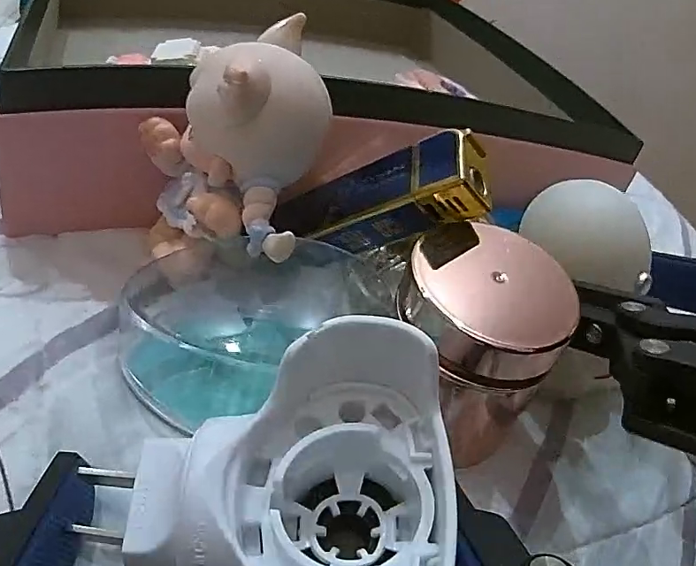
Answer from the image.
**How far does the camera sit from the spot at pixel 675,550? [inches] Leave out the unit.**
5.5

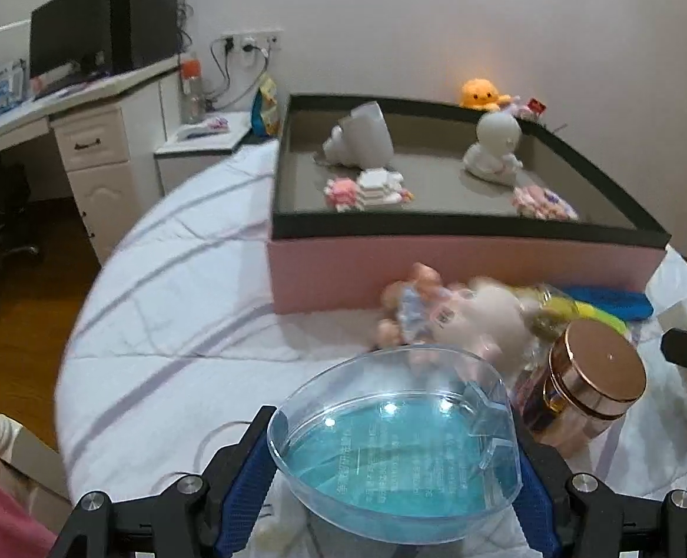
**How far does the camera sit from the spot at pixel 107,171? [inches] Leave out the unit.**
36.9

